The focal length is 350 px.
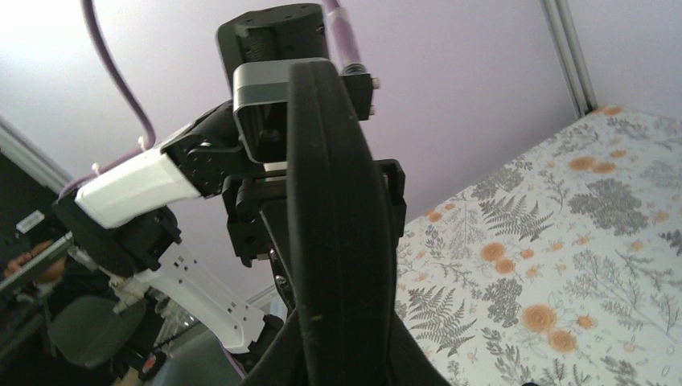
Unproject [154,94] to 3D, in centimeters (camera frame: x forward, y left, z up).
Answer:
(66.4, 36.5, 19.7)

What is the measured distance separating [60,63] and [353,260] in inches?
31.87

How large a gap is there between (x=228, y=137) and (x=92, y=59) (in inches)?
22.10

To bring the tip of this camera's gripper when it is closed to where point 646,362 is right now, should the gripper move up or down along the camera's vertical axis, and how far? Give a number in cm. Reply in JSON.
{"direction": "down", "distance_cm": 14.3}

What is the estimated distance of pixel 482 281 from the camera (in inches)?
21.99

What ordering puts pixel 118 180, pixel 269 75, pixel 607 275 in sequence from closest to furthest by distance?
1. pixel 269 75
2. pixel 118 180
3. pixel 607 275

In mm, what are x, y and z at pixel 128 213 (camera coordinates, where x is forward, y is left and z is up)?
(376, 235, -19)

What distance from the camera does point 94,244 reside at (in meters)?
0.402

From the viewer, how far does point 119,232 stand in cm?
40.8

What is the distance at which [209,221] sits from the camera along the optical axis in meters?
0.809

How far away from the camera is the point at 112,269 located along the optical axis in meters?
0.427

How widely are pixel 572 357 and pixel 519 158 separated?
1.456 ft

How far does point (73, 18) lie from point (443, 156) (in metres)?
0.760

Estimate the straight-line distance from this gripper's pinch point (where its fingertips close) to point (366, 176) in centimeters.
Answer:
5.1

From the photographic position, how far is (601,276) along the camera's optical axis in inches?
18.05

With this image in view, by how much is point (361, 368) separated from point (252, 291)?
916mm

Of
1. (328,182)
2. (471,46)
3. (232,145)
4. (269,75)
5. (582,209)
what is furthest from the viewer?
(471,46)

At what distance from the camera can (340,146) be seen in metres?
0.065

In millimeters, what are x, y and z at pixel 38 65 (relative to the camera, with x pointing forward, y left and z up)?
(624, 555, 238)

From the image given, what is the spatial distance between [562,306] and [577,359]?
0.236 feet

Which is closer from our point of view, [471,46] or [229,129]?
[229,129]

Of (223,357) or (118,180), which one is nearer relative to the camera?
(118,180)

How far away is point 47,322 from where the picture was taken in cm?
288.7

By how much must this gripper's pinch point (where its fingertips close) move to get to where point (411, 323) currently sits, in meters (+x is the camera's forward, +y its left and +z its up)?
(0.482, -0.114, -0.180)

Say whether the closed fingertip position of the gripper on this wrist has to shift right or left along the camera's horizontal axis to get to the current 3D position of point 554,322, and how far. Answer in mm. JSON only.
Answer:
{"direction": "right", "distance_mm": 275}

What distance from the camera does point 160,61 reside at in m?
0.639

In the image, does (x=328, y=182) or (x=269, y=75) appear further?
(x=269, y=75)
